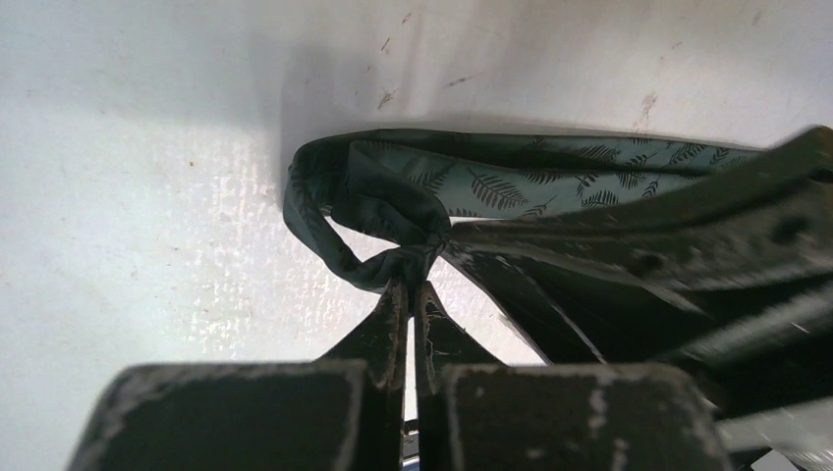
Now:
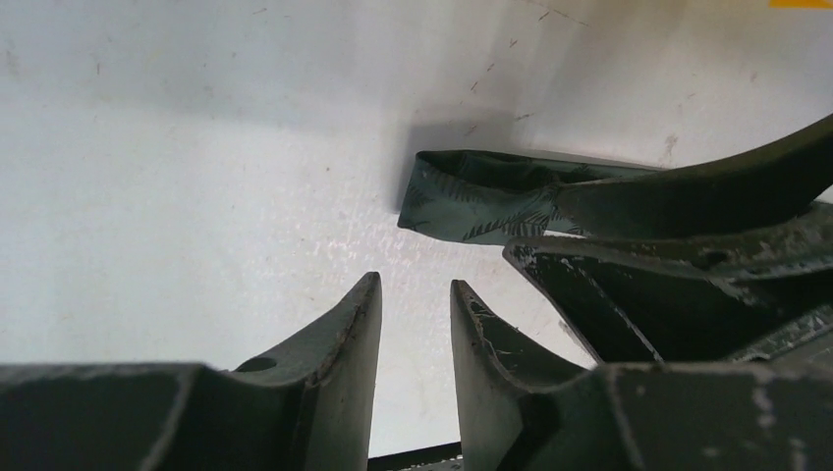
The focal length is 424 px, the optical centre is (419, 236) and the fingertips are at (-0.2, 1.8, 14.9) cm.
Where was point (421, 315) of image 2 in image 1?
[349, 313]
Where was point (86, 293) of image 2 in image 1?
out of view
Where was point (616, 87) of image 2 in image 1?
[581, 38]
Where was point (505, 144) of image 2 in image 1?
[435, 116]
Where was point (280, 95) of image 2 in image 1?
[91, 69]
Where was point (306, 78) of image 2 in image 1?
[127, 44]
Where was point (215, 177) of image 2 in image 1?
[20, 184]
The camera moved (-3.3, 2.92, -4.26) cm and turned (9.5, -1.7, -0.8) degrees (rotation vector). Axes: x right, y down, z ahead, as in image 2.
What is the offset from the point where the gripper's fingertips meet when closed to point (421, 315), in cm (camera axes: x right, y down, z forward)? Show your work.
Same point in image 1: (349, 313)
Lens distortion: small
Without the rotation = (349, 313) rotated by (-9.5, 1.7, 0.8) degrees = (357, 387)
Shift in y = 387 − 315 = 72 px
Pixels from centre = 387 − 236 = 151 px
Depth = (focal length × move down − pixels from centre × move ahead) / shift = (424 × 2.92 − 151 × (-4.26)) / 72 = (1238.08 − (-643.26)) / 72 = 1881.34 / 72 = 26.1 cm
Right of the camera = (x − centre x) × depth / focal length = (421 − 419) × 26.1 / 424 = 0.1 cm
Down from the camera = (y − centre y) × depth / focal length = (315 − 236) × 26.1 / 424 = 4.9 cm
Offset = (right, down, depth) − fingertips = (0.1, 4.9, 26.1) − (-0.2, 1.8, 14.9) = (0.3, 3.1, 11.2) cm
Between the fingers? no
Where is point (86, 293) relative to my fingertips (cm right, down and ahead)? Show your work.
Same point in image 1: out of view, so can't triangulate
Estimated depth ≈ 17.8 cm
Right of the camera ≈ -14.2 cm
Down from the camera ≈ 2.4 cm
Offset = (right, down, depth) − fingertips = (-14.2, 2.4, 17.8) − (-0.2, 1.8, 14.9) = (-14.0, 0.6, 2.9) cm
Between the fingers? no
